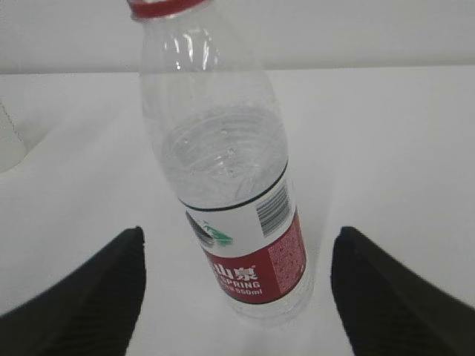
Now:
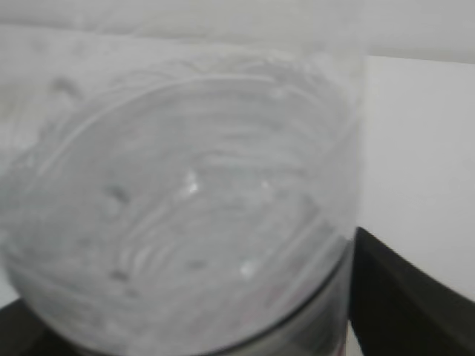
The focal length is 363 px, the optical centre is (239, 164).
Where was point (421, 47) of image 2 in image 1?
[346, 57]
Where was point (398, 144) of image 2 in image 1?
[336, 129]
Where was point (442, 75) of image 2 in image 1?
[362, 76]
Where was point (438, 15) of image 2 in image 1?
[354, 34]
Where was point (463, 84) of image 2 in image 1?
[376, 82]
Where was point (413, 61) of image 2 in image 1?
[342, 68]
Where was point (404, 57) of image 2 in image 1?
[336, 65]
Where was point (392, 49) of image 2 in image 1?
[326, 60]
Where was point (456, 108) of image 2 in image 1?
[371, 100]
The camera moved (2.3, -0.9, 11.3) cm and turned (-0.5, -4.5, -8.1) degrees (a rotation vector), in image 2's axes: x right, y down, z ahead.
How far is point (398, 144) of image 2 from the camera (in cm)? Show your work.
In image 1: (336, 129)
Lens distortion: small
Without the rotation = (336, 129) rotated by (0.5, 4.5, 8.1) degrees = (372, 141)
Shift in x = 372 - 398 = -26 px
Pixels from centre = 372 - 239 = 133 px
Depth = (focal length × move right - pixels from centre × move ahead) / shift = (363 × 2.3 - 133 × 11.3) / (-26) = (834.9 - 1502.9) / (-26) = -668 / (-26) = 25.7 cm
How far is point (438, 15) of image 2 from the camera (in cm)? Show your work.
In image 1: (354, 34)
Lens distortion: small
Without the rotation = (354, 34) rotated by (0.5, 4.5, 8.1) degrees = (405, 47)
Shift in x = 405 - 438 = -33 px
Pixels from centre = 405 - 239 = 166 px
Depth = (focal length × move right - pixels from centre × move ahead) / shift = (363 × 2.3 - 166 × 11.3) / (-33) = (834.9 - 1875.8) / (-33) = -1040.9 / (-33) = 31.5 cm
